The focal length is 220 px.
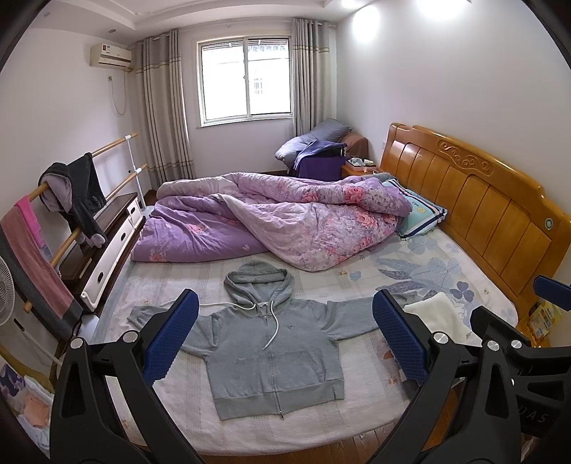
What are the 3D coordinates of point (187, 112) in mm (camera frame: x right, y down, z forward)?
(-1365, -1660, 2559)

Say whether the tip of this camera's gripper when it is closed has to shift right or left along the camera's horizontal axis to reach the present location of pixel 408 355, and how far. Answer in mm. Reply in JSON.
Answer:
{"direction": "right", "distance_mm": 57}

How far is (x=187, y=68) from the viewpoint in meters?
2.194

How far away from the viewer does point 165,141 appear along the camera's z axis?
263.4cm

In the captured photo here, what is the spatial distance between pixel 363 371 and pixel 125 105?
352.1cm

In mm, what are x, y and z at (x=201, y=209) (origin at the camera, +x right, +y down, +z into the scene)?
(-502, -129, 1270)

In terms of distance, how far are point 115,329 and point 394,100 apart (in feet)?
8.291

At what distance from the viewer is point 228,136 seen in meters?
2.860

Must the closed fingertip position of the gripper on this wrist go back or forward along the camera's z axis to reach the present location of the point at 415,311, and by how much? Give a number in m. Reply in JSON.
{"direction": "forward", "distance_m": 0.420}

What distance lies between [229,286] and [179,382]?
0.471m

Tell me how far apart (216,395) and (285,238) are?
29.44 inches

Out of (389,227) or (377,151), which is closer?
(389,227)

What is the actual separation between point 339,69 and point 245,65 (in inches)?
52.29

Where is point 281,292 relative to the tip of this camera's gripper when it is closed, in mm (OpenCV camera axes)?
(-10, 222, 754)

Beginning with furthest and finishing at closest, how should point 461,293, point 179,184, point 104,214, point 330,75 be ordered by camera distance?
1. point 330,75
2. point 104,214
3. point 179,184
4. point 461,293

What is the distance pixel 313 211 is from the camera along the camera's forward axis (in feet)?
3.756

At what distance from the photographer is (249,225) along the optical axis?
110.0 cm

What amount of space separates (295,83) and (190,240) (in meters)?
2.609

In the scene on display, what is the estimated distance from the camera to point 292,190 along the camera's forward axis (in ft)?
4.322

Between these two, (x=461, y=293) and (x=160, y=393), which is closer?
(x=160, y=393)

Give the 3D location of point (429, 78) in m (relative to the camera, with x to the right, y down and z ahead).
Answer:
(1.072, -1.121, 1.051)

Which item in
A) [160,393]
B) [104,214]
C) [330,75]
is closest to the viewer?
[160,393]

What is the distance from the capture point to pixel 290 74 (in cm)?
249.6

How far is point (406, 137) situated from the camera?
4.788 feet

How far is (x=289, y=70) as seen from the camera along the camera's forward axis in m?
2.486

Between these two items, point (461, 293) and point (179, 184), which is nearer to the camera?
point (461, 293)

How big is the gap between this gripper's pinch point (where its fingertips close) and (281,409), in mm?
610
